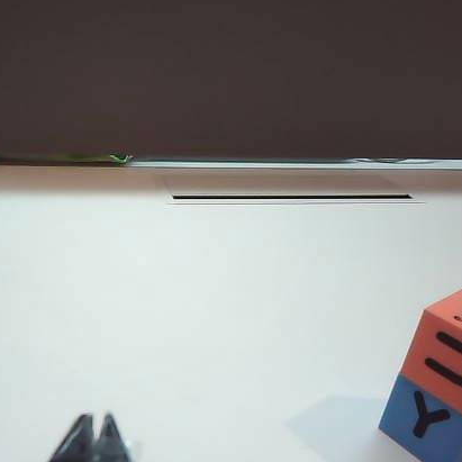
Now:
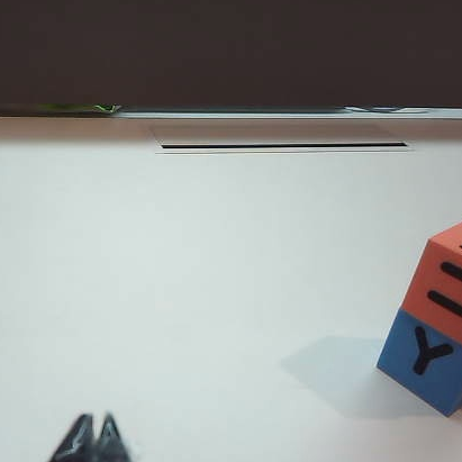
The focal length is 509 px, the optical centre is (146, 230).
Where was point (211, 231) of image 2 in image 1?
[219, 284]
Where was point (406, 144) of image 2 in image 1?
[411, 196]
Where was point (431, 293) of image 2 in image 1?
[428, 360]
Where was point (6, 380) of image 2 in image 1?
[20, 435]
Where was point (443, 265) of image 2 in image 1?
[438, 335]
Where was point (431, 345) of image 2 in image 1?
[429, 410]
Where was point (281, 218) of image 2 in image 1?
[287, 272]
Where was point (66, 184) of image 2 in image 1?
[80, 235]
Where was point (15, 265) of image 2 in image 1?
[30, 318]
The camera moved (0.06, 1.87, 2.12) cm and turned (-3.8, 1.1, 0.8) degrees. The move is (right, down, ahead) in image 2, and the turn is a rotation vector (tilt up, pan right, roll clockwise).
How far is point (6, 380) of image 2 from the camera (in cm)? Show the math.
Same point in image 1: (20, 435)
Lens distortion: small
With the camera's turn undone = (20, 435) rotated by (3.8, -1.1, -0.8) degrees = (15, 399)
Shift in y = 399 − 380 = 19 px
Pixels from centre = 399 − 230 = 169 px
Depth = (focal length × move down − pixels from centre × move ahead) ÷ shift = (509 × 1.87 − 169 × 2.12) ÷ 19 = (951.83 − 358.28) ÷ 19 = 593.55 ÷ 19 = 31.2 cm
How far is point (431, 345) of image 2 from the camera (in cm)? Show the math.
Same point in image 1: (429, 410)
Lens distortion: small
With the camera's turn undone = (429, 410) rotated by (3.8, -1.1, -0.8) degrees = (413, 367)
Shift in y = 367 − 345 = 22 px
Pixels from centre = 367 − 230 = 137 px
Depth = (focal length × move down − pixels from centre × move ahead) ÷ shift = (509 × 1.87 − 137 × 2.12) ÷ 22 = (951.83 − 290.44) ÷ 22 = 661.39 ÷ 22 = 30.1 cm
